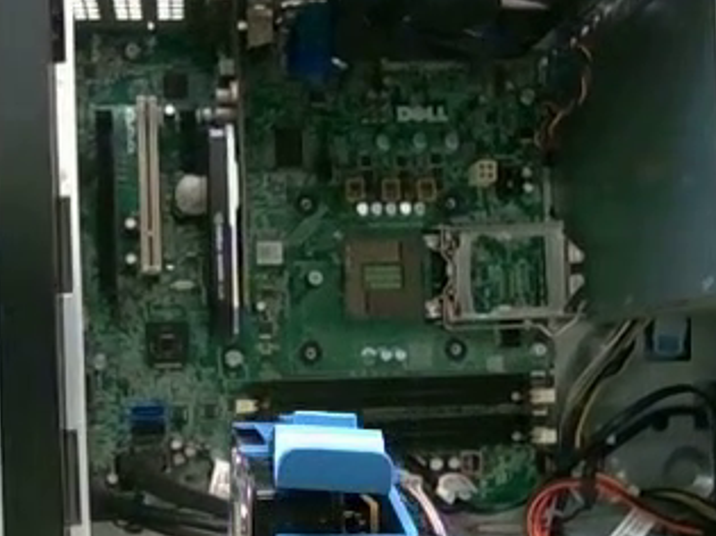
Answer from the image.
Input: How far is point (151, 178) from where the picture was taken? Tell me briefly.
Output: 0.434 metres or so.
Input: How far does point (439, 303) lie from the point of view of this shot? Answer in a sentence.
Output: The depth is 0.466 metres.
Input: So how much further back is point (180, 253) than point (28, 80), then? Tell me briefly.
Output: Roughly 0.157 metres.
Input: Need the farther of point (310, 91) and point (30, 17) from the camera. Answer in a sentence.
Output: Point (310, 91) lies farther out.
